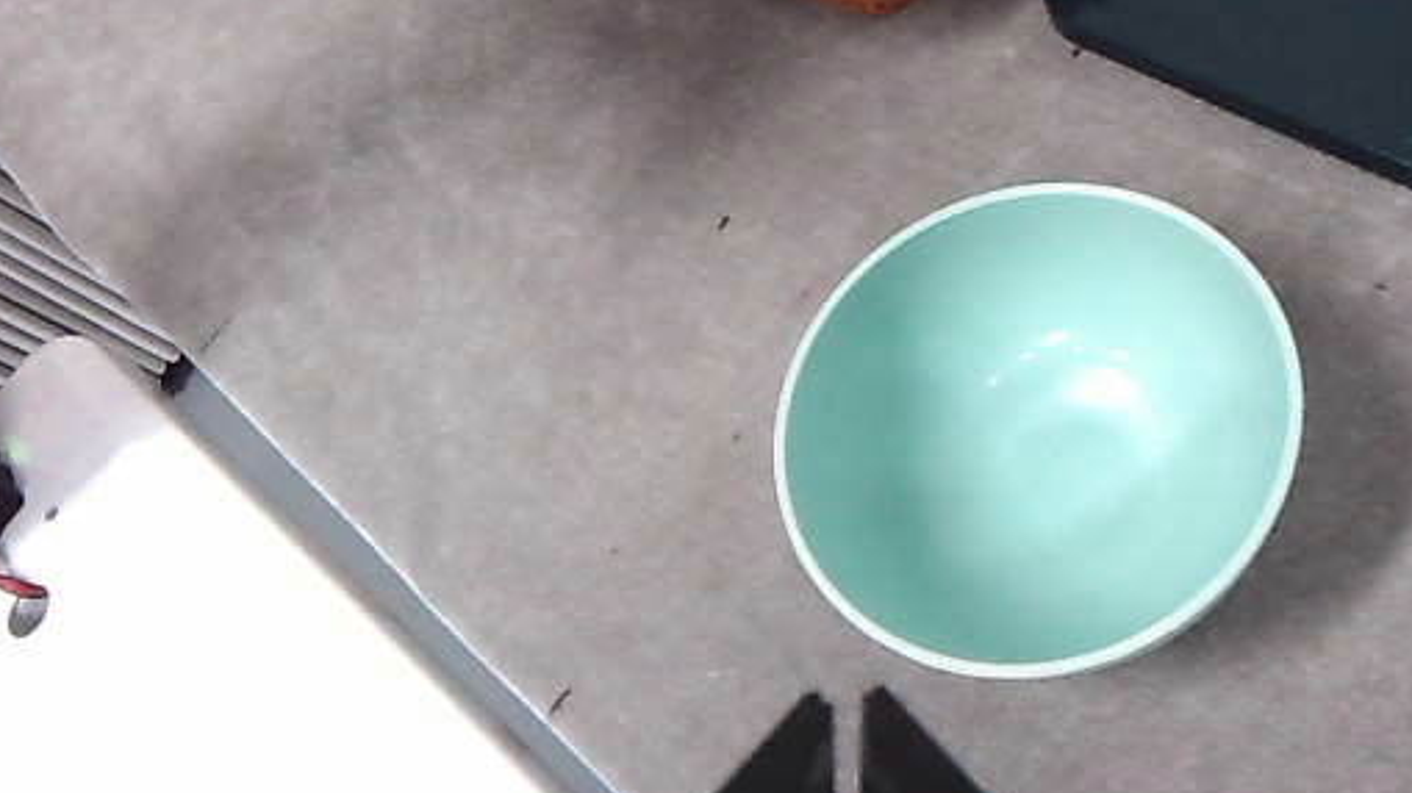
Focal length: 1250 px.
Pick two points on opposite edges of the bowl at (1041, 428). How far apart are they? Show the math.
Physical span ≈ 11.8 cm
Edges: (778, 431), (1299, 431)
Apparent span = 1299 - 778 = 521 px
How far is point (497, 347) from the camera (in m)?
0.419
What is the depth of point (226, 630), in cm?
41.5
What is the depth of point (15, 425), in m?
0.494
